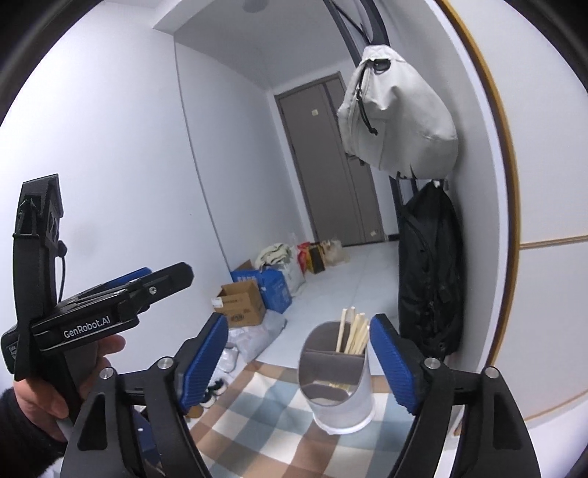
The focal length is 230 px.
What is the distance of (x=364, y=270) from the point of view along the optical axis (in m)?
1.903

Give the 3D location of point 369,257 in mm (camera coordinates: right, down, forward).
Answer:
(679, 17, 2168)

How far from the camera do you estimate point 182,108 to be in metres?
1.183

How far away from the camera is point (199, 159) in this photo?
53.08 inches

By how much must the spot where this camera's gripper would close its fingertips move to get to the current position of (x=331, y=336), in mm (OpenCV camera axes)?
(50, 96, 222)

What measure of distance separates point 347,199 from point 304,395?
2385mm

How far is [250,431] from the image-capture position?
333 mm

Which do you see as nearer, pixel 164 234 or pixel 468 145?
pixel 468 145

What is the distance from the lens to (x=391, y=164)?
380 millimetres

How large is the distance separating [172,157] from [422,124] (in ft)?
4.484

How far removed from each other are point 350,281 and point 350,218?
0.995m

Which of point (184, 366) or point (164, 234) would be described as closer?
point (184, 366)

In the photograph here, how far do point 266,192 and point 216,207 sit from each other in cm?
71.2

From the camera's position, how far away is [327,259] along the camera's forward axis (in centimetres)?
217.5

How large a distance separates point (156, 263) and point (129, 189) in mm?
422

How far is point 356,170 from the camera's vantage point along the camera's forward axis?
2295 millimetres

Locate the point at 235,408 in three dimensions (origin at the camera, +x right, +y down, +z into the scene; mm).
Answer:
(-142, 333, 397)

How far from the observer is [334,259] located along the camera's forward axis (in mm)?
2175

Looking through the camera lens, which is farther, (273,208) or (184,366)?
(273,208)

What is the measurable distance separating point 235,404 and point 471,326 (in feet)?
1.752

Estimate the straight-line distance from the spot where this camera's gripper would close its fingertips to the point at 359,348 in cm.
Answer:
21.7

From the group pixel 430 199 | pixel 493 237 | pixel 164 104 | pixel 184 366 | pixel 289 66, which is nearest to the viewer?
pixel 184 366

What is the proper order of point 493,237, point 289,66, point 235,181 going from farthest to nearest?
point 289,66 → point 235,181 → point 493,237

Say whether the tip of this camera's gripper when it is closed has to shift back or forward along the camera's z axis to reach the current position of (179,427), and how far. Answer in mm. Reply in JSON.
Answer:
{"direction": "back", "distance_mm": 82}

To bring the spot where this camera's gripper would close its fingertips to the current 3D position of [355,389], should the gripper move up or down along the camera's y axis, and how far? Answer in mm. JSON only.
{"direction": "down", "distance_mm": 148}

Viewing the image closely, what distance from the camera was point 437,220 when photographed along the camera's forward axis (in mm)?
397

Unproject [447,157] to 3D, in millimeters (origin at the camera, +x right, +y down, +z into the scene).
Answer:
(248, -166, 300)
